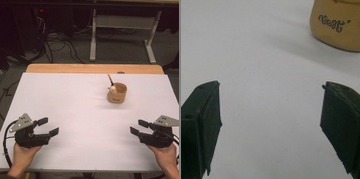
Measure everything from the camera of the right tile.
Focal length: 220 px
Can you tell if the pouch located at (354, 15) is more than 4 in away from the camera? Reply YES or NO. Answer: YES.
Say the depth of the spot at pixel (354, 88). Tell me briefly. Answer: The camera is 9 in from the spot at pixel (354, 88).
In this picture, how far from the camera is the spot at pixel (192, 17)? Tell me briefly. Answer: About 14 in.
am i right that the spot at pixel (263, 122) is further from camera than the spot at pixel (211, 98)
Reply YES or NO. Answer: YES.
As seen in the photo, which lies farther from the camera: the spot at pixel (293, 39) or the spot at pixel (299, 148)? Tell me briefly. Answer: It would be the spot at pixel (293, 39).
